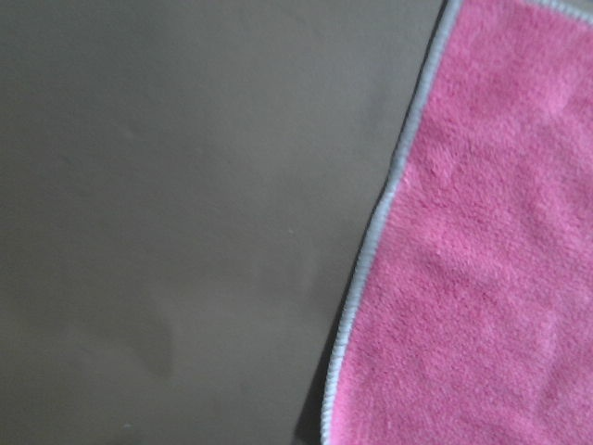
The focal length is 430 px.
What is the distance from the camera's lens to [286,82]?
19.6 centimetres

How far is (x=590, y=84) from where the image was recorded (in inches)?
8.23

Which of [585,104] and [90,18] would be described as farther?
[585,104]

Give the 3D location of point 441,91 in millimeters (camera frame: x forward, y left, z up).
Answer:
(203, -68, 63)

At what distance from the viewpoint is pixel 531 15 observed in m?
0.206

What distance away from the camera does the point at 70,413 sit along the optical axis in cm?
19.1

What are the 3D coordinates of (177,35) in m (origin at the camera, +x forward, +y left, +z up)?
(0.191, 0.053, 0.084)

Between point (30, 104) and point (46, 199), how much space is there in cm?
4.2

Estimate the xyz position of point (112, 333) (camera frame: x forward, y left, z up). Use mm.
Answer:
(192, 82, -48)

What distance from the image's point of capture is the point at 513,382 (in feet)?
0.687

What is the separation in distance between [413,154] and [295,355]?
10.9 centimetres

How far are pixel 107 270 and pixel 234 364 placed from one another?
71 mm

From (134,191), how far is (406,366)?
0.487 ft

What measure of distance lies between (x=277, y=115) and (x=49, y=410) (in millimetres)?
166

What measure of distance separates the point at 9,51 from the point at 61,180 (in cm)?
5.9

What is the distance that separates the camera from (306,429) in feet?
0.663

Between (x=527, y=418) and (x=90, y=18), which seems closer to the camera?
(x=90, y=18)

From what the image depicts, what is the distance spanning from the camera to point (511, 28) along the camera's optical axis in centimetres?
20.5

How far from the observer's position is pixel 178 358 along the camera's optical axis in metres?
0.195

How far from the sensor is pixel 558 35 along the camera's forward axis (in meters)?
0.207
